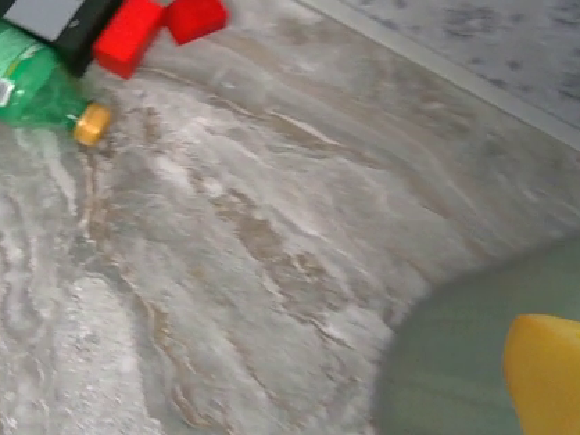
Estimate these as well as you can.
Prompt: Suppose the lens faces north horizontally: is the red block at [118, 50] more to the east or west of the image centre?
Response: West.

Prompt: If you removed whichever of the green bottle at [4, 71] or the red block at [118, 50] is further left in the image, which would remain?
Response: The red block.

